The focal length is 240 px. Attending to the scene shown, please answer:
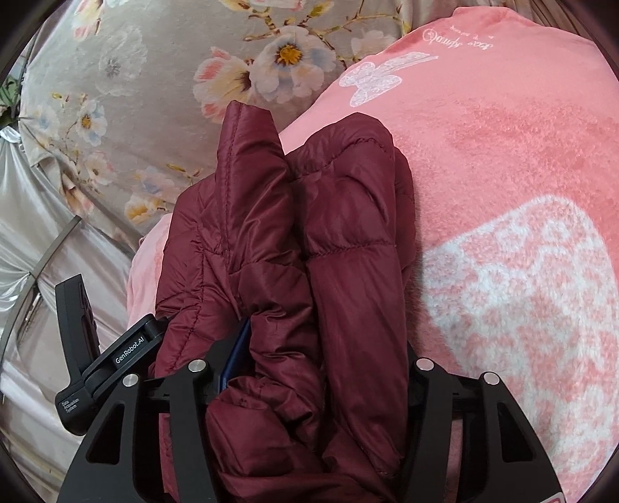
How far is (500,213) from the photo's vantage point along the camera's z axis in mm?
93

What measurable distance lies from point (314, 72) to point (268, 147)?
1.825 feet

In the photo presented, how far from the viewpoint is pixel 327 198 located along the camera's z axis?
0.375 feet

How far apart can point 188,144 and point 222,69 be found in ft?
0.79

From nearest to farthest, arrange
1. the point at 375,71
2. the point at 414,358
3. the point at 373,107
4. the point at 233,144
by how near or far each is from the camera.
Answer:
the point at 414,358
the point at 233,144
the point at 373,107
the point at 375,71

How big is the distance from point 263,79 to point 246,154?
527 millimetres

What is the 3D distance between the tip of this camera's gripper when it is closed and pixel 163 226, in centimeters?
82.1

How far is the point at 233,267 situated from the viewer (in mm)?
108

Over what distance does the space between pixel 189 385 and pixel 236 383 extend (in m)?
0.02

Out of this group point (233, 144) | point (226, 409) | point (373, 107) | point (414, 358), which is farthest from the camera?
point (373, 107)

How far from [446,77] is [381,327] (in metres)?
0.33

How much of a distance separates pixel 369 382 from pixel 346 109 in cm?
39.7

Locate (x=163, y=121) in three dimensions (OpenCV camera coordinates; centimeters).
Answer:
(-40.6, -37.6, 48.1)

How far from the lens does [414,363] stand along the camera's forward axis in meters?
0.08

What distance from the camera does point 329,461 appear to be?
6.2cm

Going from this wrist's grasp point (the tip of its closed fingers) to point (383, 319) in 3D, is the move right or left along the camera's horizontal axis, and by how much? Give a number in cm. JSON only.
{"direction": "right", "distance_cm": 2.5}

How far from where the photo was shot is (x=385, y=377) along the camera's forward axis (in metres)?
0.07

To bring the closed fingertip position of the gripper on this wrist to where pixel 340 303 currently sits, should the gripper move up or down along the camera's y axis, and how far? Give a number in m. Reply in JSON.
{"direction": "up", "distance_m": 0.019}

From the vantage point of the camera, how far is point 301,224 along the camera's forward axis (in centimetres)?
11.8

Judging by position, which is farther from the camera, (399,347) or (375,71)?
(375,71)

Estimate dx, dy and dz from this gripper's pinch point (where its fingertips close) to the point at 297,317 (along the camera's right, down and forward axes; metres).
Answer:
(-0.007, -0.013, -0.035)

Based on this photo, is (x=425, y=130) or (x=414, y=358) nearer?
(x=414, y=358)

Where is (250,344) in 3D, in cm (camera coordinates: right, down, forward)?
(-2.6, 3.6, 9.6)

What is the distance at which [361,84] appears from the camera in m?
0.38

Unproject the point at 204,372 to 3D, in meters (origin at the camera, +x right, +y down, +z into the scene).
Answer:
(-0.038, 0.041, 0.073)

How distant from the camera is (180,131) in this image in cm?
52.2

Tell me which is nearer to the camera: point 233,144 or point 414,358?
point 414,358
